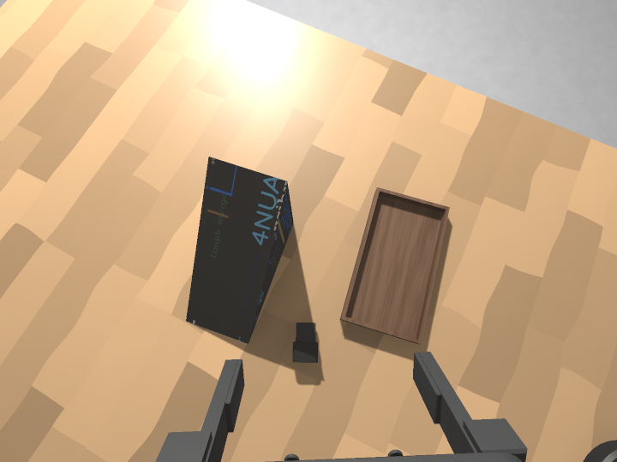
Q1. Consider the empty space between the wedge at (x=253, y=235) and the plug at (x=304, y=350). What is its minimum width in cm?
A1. roughly 3.7 centimetres

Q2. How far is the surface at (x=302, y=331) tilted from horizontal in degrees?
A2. roughly 0°

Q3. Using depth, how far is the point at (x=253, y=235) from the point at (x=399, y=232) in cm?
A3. roughly 15.8 centimetres

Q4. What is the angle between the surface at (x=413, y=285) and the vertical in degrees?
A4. roughly 90°

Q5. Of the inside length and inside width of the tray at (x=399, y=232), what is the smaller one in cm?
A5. roughly 7.0 centimetres

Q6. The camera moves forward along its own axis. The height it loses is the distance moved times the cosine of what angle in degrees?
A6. roughly 16°

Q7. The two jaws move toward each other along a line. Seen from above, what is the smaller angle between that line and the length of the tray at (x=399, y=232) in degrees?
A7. roughly 71°

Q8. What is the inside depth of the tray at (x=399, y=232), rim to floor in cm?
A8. roughly 0.9 centimetres

